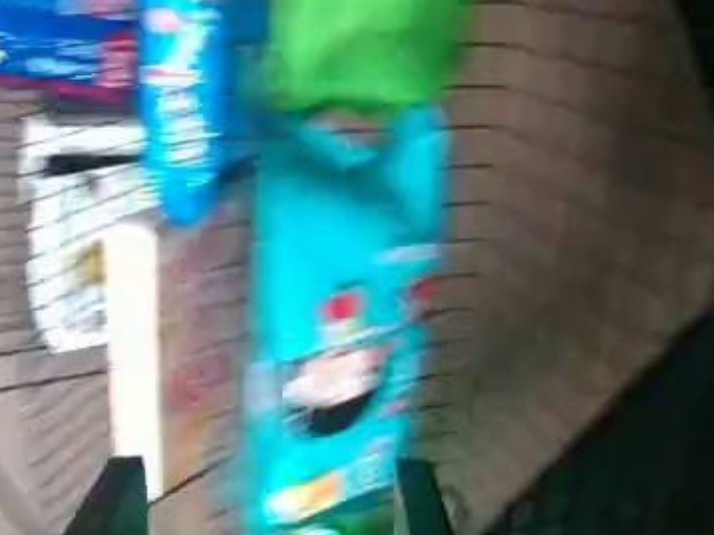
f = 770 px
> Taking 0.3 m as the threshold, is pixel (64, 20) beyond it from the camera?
yes
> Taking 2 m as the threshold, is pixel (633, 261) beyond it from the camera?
no
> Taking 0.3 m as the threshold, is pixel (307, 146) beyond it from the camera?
no
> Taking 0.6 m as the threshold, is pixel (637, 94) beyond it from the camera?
yes
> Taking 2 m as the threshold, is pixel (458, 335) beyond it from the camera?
no
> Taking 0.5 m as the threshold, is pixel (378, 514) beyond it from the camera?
no
